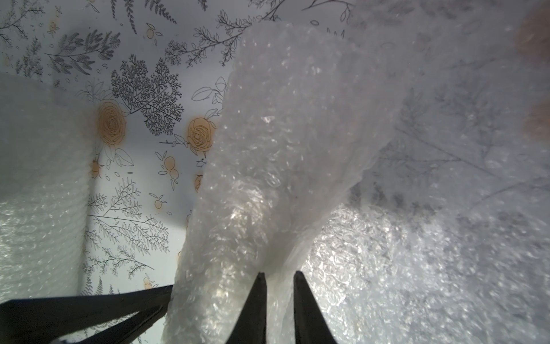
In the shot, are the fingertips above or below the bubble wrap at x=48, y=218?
Below.
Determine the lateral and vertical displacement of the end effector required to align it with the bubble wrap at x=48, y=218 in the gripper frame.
0.209 m to the left, then 0.024 m down.
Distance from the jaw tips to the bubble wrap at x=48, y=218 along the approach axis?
0.075 m.
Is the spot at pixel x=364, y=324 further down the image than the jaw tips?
Yes.
